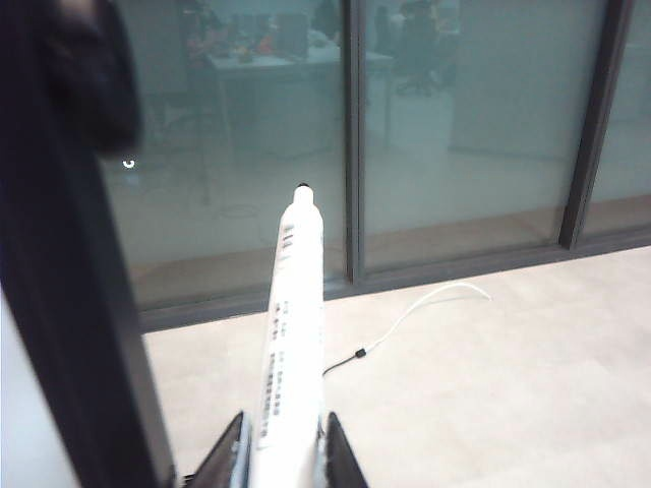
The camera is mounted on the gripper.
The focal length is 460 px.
At what distance from the camera does the spot at pixel (631, 224) appear?
[1] 233 cm
[2] 109 cm
[3] 497 cm
[1] 233 cm
How far is the spot at pixel (629, 222) from me, looking through this camera?
[1] 232 cm
[2] 487 cm
[1] 232 cm
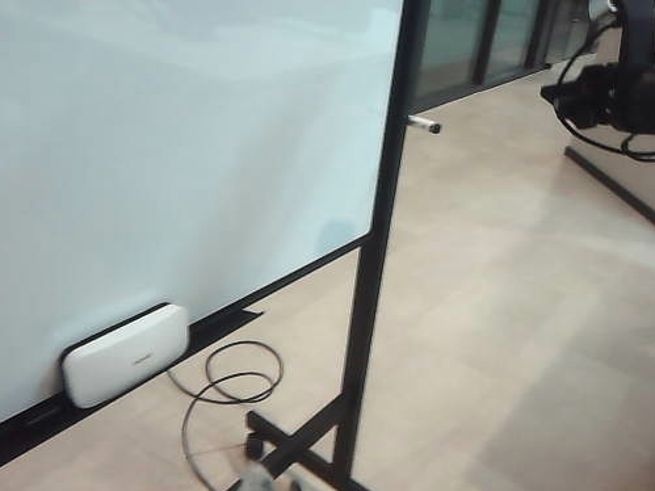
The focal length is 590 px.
At what distance from the camera does the spot at pixel (533, 61) appear?
[1] 492 cm
[2] 1083 cm
[1] 492 cm
How far is the spot at pixel (139, 53) from me, looking through this camera?
[1] 28 cm
[2] 164 cm
[3] 91 cm
[4] 50 cm
[4] 50 cm
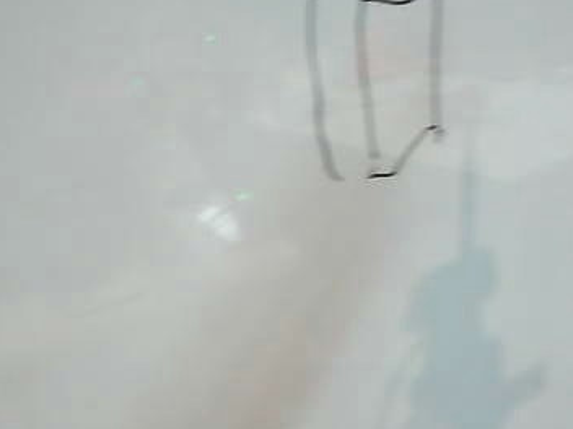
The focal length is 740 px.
At what distance from the camera does the spot at pixel (564, 218) appear?
[1] 67 cm
[2] 95 cm
[1] 67 cm
How far is the spot at pixel (352, 173) from me, looking through this camera?
[1] 55 cm
[2] 121 cm
[3] 265 cm
[1] 55 cm
